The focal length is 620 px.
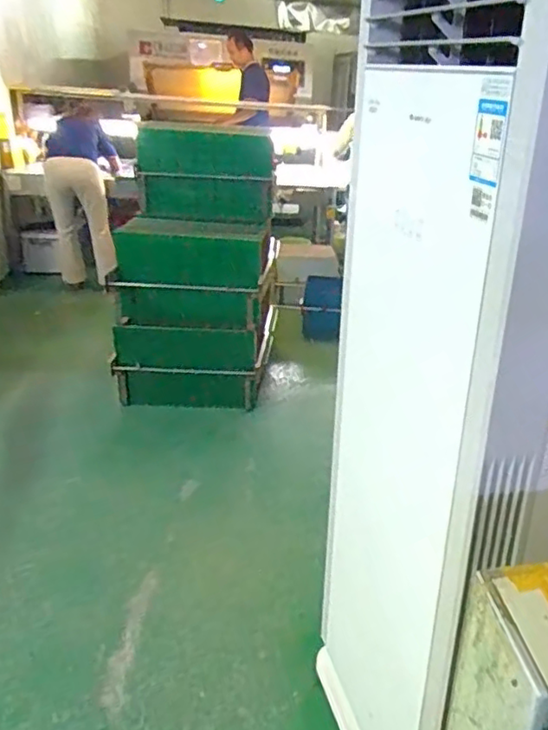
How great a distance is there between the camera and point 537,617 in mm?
587

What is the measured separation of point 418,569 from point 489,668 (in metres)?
1.155

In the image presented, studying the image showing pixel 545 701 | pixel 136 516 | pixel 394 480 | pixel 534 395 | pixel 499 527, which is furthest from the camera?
pixel 136 516

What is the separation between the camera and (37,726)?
5.806ft

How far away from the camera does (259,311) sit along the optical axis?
296.4 cm

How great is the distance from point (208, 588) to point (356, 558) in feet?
1.968

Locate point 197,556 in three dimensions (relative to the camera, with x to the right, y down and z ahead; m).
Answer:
(-0.244, 0.664, 2.320)

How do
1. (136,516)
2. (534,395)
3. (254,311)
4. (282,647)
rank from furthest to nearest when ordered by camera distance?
(254,311) → (136,516) → (282,647) → (534,395)

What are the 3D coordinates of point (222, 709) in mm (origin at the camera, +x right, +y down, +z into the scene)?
(-115, 903, 1773)

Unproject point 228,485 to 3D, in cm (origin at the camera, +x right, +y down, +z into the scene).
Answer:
(-16.2, 48.9, 268.1)

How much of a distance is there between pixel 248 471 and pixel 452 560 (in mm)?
1783

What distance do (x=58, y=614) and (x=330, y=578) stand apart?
0.878 metres

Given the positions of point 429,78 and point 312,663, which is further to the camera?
point 312,663

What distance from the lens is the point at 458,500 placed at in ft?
3.135

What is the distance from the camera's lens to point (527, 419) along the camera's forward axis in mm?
877

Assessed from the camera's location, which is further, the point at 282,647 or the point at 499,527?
the point at 282,647

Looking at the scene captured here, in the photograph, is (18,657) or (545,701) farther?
(18,657)

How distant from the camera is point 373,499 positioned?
1.760m

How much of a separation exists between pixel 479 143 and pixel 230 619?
1679 millimetres

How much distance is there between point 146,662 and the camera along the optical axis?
192.1 cm

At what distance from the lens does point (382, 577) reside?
1755mm

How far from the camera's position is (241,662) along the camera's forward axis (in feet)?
6.208

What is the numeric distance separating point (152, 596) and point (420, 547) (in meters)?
0.913
